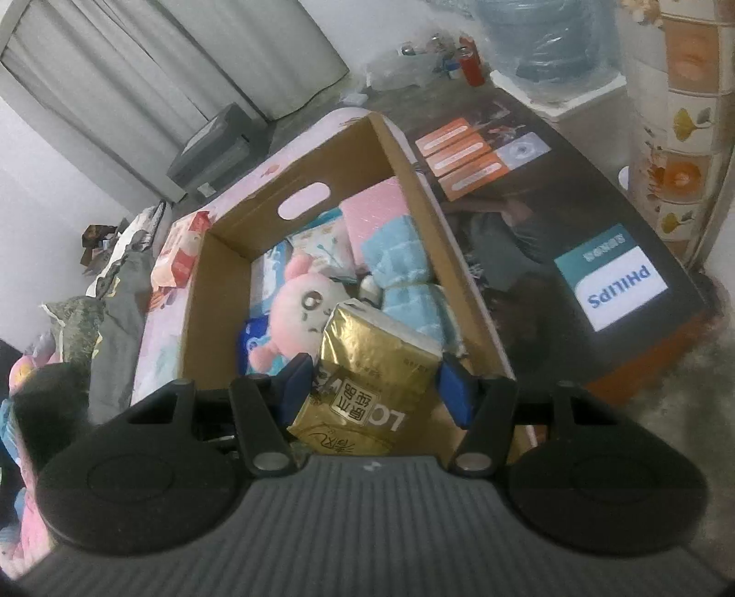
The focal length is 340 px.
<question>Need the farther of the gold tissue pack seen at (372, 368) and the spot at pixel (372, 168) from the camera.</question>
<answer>The spot at pixel (372, 168)</answer>
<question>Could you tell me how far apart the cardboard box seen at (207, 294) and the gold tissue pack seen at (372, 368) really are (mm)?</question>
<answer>Roughly 362 millimeters</answer>
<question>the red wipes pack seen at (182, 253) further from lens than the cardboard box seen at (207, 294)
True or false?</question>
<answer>True</answer>
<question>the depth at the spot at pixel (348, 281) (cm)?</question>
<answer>Roughly 36.6 centimeters</answer>
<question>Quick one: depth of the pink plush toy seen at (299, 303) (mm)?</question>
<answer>Roughly 315 millimeters</answer>
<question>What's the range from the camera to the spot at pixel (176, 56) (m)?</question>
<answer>Roughly 1.638 meters</answer>
